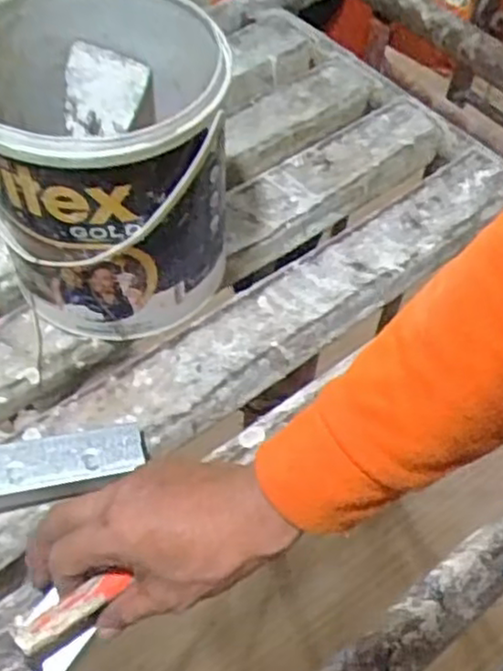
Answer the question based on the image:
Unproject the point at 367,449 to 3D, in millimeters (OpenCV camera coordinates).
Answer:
(57, 56, 353)

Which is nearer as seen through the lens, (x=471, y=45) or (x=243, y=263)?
(x=243, y=263)

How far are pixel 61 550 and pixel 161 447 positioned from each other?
151 mm

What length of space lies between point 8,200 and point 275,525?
10.88 inches

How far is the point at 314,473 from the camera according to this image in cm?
36.6

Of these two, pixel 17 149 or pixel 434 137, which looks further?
pixel 434 137

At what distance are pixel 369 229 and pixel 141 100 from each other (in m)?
0.23

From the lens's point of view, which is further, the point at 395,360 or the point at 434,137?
the point at 434,137

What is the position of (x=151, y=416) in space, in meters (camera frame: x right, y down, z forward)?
(-0.076, 0.061, 0.543)

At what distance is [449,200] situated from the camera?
68.5 cm

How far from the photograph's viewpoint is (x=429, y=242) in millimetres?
652

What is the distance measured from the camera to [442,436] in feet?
1.11

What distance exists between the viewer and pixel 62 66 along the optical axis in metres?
0.58

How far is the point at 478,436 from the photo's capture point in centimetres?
34.2

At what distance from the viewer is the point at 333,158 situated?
0.73 m

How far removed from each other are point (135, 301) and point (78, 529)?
198mm

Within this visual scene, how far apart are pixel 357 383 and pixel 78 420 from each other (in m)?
0.25

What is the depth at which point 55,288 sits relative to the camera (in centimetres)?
54.4

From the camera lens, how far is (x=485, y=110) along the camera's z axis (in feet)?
4.71

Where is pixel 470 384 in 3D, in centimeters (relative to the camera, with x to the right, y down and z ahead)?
(9.9, 2.2, 32.7)

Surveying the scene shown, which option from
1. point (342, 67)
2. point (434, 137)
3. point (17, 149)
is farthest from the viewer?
point (342, 67)

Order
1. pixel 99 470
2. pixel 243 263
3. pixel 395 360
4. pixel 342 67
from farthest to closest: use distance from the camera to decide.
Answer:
pixel 342 67 > pixel 243 263 > pixel 99 470 > pixel 395 360

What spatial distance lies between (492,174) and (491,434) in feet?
1.40
